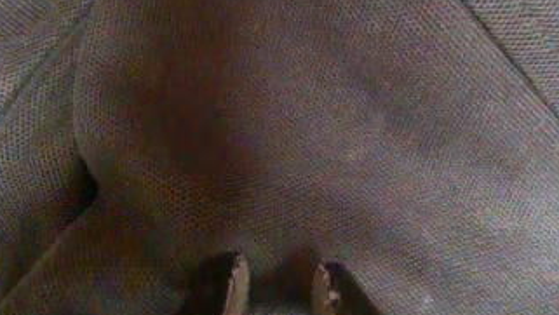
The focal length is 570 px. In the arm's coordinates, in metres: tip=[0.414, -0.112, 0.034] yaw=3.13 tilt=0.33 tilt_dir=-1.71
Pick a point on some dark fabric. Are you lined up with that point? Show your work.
Dark fabric: pixel (389, 20)
Spot straight below the gripper: (276, 258)
Error right in the picture ≈ 0.019 m
Error up in the picture ≈ 0.044 m
Picture right, in the arm's axes = (cos(yaw), sin(yaw)) = (cos(3.13), sin(3.13)) = (-1.000, 0.012)
Picture up, in the arm's axes = (-sin(yaw), cos(yaw)) = (-0.012, -1.000)
Move = error right * picture right + error up * picture up = 0.019 * (-1.000, 0.012) + 0.044 * (-0.012, -1.000) = (-0.020, -0.044) m
Goal = tip + move = (0.414, -0.112) + (-0.020, -0.044) = (0.394, -0.156) m
Distance to move = sqrt((-0.020)^2 + (-0.044)^2) = 0.048 m
Lined up (within 0.02 m)? 0.048 >= 0.02, so no
